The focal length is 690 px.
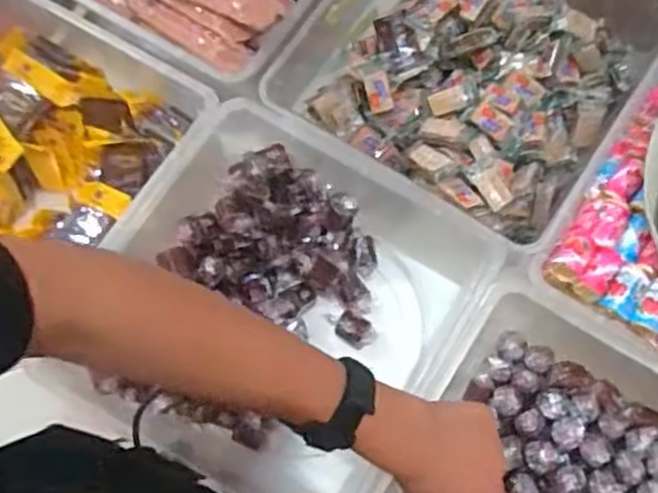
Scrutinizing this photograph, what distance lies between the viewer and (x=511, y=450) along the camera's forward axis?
585mm

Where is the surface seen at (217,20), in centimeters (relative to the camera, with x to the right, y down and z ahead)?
(-9.7, -20.8, 67.3)

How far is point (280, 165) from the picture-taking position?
682 mm

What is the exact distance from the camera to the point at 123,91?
776 millimetres

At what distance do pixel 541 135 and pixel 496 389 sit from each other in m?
0.253

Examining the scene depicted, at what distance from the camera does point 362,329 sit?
0.691 m

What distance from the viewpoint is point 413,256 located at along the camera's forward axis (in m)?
0.726

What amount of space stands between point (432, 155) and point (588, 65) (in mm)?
190

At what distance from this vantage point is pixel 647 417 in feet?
1.903

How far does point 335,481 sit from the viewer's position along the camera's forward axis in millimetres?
676

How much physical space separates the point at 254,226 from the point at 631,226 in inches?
13.64

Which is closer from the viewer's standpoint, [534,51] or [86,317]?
[86,317]

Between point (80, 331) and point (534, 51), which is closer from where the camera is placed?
point (80, 331)

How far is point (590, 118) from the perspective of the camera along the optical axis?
643 mm

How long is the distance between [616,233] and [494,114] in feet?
0.605

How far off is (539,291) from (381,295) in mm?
196

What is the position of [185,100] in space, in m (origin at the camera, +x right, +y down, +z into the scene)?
(-0.140, -0.150, 0.753)

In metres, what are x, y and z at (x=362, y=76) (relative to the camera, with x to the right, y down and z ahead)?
(0.037, -0.169, 0.695)

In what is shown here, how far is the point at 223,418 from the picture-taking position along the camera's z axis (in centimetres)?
65.6

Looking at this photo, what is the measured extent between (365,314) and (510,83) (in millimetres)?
278
